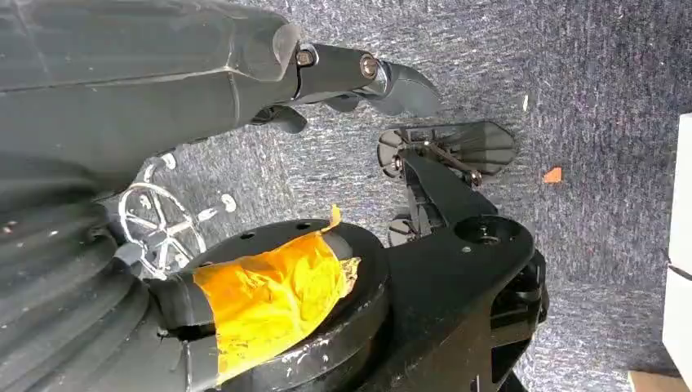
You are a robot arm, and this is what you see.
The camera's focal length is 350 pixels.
What's the distance from my viewpoint to the small orange scrap located at (x=553, y=175)?
(A) 21.8 in
(B) 11.0 in
Answer: (A) 21.8 in
What's the distance from my viewpoint to pixel (x=589, y=126)?
(A) 2.3 in
(B) 9.7 in
(C) 19.9 in
(D) 4.7 in
Answer: (C) 19.9 in
What's the distance from my viewpoint to pixel (x=336, y=366)?
(A) 3.0 in
(B) 5.1 in
Answer: (B) 5.1 in
What's the distance from my viewpoint to pixel (x=254, y=167)?
(A) 29.7 in
(B) 6.2 in
(C) 13.6 in
(D) 2.8 in
Answer: (A) 29.7 in
What's the distance from my viewpoint to the grey-blue speckled carpet floor located at (x=587, y=73)?
(A) 27.7 in
(B) 19.0 in
(C) 40.4 in
Answer: (B) 19.0 in
What's the distance from my viewpoint to pixel (x=410, y=256)?
(A) 5.9 in
(B) 9.0 in
Answer: (B) 9.0 in
How far is pixel (x=601, y=107) from where the picture was taken?
(A) 19.4 in
(B) 9.6 in
Answer: (A) 19.4 in
I'd like to know which is nearer the camera: pixel (x=629, y=160) or pixel (x=559, y=296).
(A) pixel (x=559, y=296)
(B) pixel (x=629, y=160)
Answer: (B) pixel (x=629, y=160)
